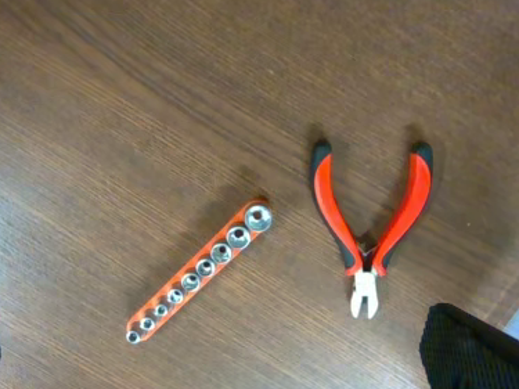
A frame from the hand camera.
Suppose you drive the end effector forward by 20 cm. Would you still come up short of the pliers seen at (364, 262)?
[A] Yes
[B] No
[B]
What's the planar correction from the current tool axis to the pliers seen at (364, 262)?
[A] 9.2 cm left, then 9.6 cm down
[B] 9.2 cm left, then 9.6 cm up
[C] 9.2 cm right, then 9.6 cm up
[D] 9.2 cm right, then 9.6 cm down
[D]
